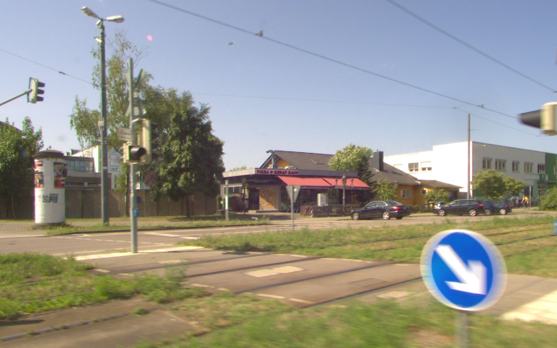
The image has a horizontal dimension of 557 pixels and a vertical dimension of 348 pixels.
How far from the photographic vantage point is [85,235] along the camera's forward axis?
16.4 meters

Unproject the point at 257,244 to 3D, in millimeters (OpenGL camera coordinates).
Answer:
(-651, -2111, -11766)

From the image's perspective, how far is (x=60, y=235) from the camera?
16.5 metres

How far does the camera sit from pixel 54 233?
57.8 ft

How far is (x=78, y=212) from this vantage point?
32.7 m

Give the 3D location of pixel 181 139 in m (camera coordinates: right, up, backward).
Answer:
(-7.07, 2.41, -28.44)

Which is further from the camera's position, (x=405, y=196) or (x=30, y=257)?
(x=405, y=196)

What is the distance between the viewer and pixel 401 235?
1510 centimetres

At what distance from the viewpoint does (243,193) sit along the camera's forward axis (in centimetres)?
3658

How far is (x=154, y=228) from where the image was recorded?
20.3 metres

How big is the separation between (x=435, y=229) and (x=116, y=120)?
77.4 feet

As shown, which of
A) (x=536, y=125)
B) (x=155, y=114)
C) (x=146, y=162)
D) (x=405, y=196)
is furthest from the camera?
(x=405, y=196)

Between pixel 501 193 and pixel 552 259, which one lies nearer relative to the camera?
pixel 552 259

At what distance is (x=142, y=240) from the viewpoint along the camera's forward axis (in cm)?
1403

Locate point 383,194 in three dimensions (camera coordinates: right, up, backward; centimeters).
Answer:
(1063, -201, -3822)

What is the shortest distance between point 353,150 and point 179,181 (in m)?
20.8

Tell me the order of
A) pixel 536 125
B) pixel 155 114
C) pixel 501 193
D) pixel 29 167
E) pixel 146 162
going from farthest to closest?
pixel 501 193
pixel 29 167
pixel 155 114
pixel 146 162
pixel 536 125

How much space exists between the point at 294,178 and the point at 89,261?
27.2 metres

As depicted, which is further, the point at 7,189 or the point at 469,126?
the point at 469,126

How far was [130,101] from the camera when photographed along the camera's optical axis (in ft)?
36.4

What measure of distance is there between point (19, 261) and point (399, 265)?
8416 mm

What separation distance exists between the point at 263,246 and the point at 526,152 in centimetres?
6665

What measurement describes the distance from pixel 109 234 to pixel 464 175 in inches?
2013
